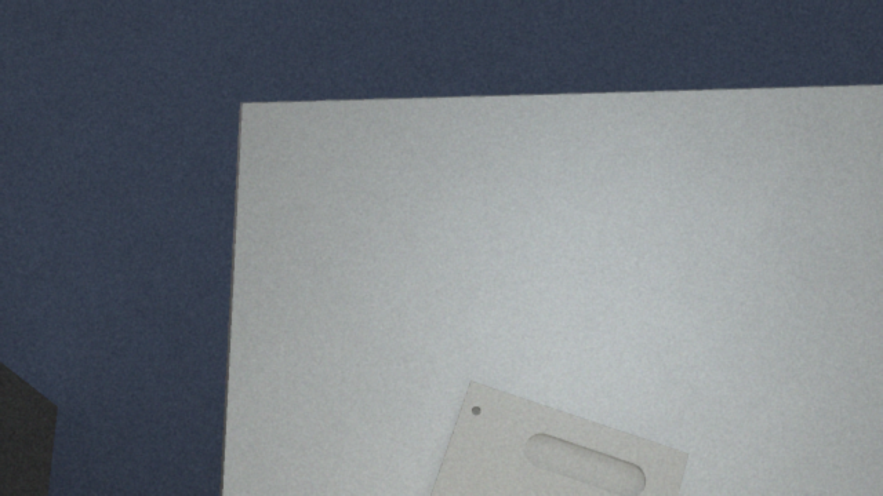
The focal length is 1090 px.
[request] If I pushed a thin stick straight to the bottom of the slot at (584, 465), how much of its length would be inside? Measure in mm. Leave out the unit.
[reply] 5
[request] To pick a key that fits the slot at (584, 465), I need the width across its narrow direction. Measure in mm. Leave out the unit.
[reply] 18
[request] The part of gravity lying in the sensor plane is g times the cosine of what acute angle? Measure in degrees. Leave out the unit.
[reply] 67
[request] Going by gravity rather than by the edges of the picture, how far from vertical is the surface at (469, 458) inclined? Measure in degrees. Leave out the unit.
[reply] 90
